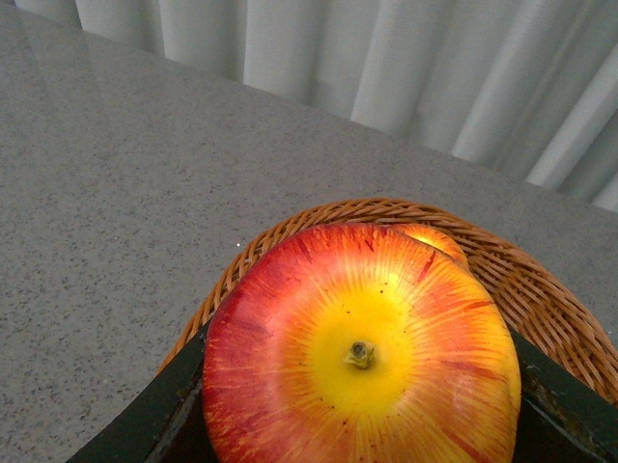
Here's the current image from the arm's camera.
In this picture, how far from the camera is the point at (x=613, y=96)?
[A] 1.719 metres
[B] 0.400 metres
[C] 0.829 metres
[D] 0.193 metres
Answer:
[B]
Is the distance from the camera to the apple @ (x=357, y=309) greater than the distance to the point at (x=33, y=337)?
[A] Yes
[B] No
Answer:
[B]
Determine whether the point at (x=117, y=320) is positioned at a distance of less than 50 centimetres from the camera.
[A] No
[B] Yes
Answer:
[B]
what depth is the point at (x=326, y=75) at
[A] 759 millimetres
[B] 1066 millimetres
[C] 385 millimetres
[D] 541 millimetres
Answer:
[D]
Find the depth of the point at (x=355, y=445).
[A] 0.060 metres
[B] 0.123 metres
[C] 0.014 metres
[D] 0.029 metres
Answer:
[A]
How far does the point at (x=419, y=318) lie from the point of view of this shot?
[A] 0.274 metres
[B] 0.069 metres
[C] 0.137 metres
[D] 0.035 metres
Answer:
[B]
